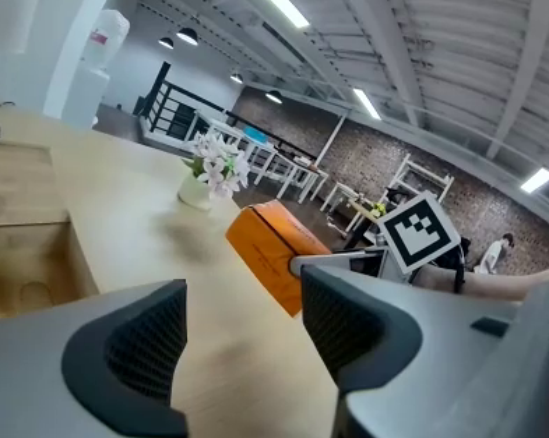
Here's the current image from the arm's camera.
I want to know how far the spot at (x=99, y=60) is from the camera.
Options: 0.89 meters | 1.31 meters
0.89 meters

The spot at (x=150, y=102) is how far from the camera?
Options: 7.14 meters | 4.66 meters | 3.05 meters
3.05 meters

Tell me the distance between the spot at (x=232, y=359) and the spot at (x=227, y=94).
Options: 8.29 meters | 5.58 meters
5.58 meters

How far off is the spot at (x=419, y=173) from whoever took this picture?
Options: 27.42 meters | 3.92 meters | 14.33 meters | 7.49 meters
3.92 meters

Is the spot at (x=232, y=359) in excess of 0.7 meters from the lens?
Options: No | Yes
No

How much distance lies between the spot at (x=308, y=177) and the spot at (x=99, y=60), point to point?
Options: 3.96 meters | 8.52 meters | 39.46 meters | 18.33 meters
3.96 meters

